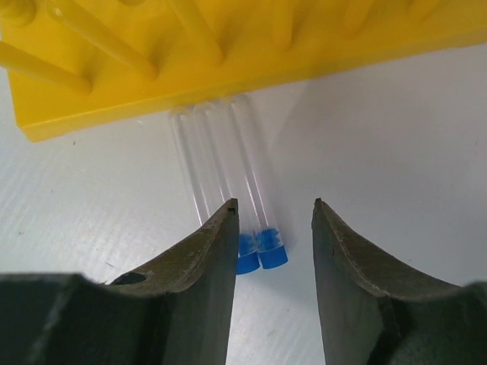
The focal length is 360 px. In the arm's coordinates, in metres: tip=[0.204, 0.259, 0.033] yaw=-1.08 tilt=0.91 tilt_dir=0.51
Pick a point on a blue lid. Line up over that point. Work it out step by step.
Blue lid: pixel (272, 258)
Where the gripper would land: (277, 202)
Error right in the picture: about -0.002 m
Error up in the picture: about -0.026 m
Picture right, in the arm's axes = (cos(yaw), sin(yaw)) = (cos(-1.08), sin(-1.08)) = (0.471, -0.882)
Picture up, in the arm's axes = (-sin(yaw), cos(yaw)) = (0.882, 0.471)
Move = error right * picture right + error up * picture up = -0.002 * (0.471, -0.882) + (-0.026) * (0.882, 0.471) = (-0.024, -0.010) m
New position = tip + move = (0.204, 0.259) + (-0.024, -0.010) = (0.180, 0.249) m
Distance to move = sqrt((-0.024)^2 + (-0.010)^2) = 0.026 m
Lined up before the move (within 0.02 m)? 0.026 >= 0.02, so no
